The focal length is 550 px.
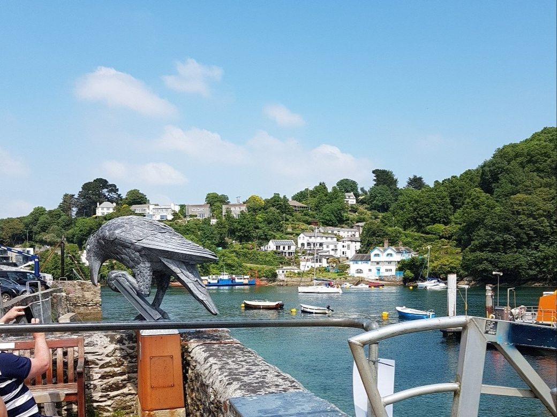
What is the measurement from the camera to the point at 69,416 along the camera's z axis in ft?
17.2

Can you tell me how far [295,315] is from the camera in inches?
1716

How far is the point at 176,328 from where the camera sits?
97.1 inches

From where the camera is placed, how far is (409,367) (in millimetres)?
23109

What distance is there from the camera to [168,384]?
492 cm

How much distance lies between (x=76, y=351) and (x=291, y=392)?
337cm

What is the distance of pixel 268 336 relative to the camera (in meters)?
30.2

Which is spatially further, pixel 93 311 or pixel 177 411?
pixel 93 311

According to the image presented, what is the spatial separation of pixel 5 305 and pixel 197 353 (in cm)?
984

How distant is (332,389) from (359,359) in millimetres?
17312

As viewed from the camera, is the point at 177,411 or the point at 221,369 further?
the point at 177,411

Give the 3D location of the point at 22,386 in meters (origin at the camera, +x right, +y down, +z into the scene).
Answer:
(-1.33, 0.93, 2.89)

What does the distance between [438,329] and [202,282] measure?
19.7ft

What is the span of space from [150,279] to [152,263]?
0.72 ft

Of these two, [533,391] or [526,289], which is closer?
[533,391]

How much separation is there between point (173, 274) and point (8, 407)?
14.9ft

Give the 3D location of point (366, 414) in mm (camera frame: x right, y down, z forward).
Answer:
(284, 668, 1801)

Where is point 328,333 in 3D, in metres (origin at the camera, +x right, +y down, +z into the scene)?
(2.85, 7.13, 31.62)

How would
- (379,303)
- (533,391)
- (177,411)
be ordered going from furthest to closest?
(379,303)
(177,411)
(533,391)

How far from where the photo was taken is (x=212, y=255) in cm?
753

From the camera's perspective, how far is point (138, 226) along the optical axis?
7320 mm

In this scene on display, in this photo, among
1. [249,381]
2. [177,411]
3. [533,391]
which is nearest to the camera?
[533,391]

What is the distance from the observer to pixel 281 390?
10.3 feet
